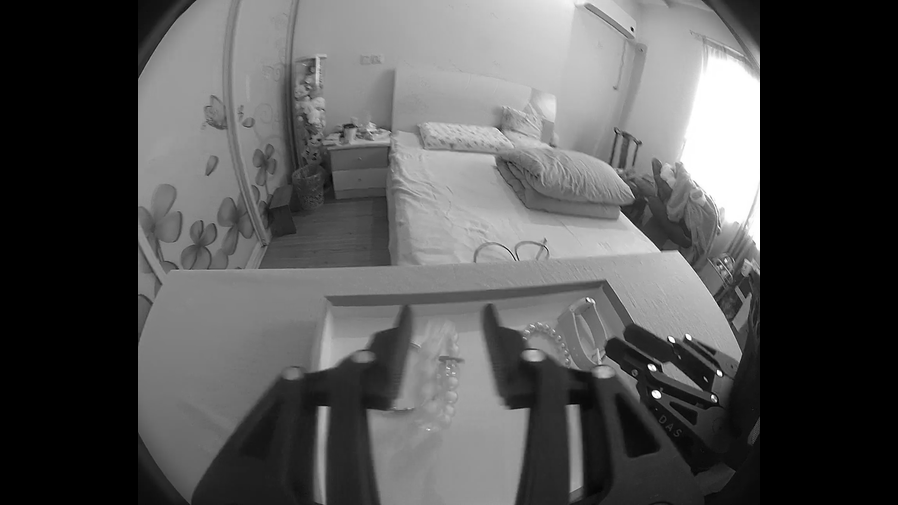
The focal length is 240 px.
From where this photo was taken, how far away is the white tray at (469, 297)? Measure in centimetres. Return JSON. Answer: {"answer_cm": 22.7}
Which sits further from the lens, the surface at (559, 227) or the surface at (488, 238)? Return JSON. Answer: {"answer": "surface at (559, 227)"}
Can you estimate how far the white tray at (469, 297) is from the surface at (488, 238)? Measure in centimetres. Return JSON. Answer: {"answer_cm": 64.8}
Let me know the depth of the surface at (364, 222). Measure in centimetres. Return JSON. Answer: {"answer_cm": 153.7}
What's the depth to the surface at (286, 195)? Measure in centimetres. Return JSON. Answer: {"answer_cm": 131.9}
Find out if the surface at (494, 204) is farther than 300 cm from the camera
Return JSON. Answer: {"answer": false}
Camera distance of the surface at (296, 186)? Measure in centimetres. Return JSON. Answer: {"answer_cm": 142.5}
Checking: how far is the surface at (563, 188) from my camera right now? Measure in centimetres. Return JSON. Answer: {"answer_cm": 96.9}
